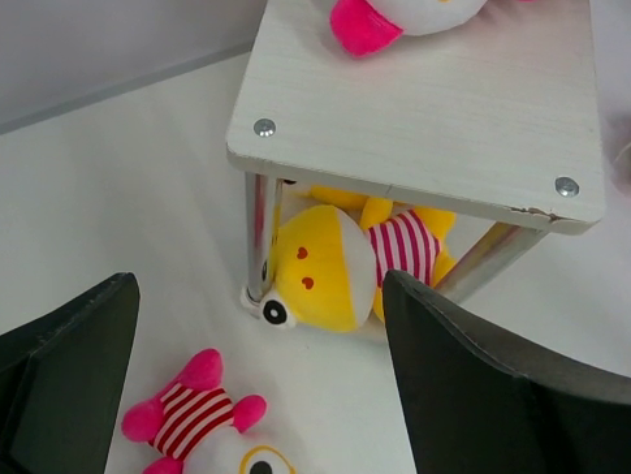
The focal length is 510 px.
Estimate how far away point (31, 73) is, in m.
0.663
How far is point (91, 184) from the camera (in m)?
0.658
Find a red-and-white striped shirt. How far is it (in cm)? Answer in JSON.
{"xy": [194, 413], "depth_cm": 47.4}
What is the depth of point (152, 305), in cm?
58.7
